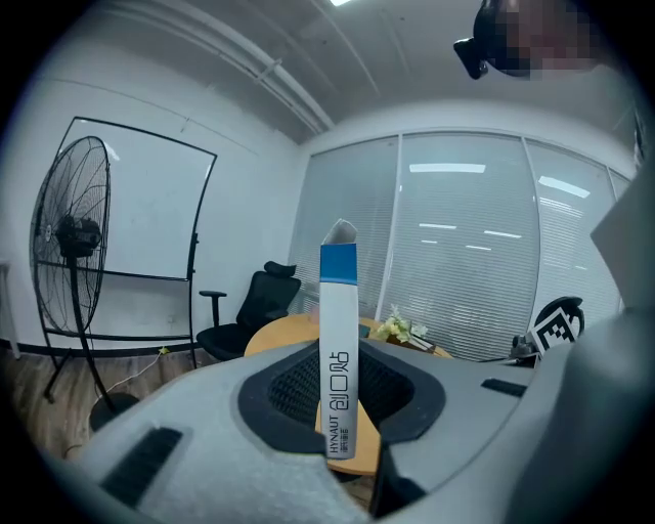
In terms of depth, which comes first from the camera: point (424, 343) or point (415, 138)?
point (424, 343)
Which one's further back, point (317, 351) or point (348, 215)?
point (348, 215)
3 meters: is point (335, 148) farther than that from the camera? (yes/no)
no
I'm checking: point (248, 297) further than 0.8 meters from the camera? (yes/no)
yes
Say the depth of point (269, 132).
1.46 meters
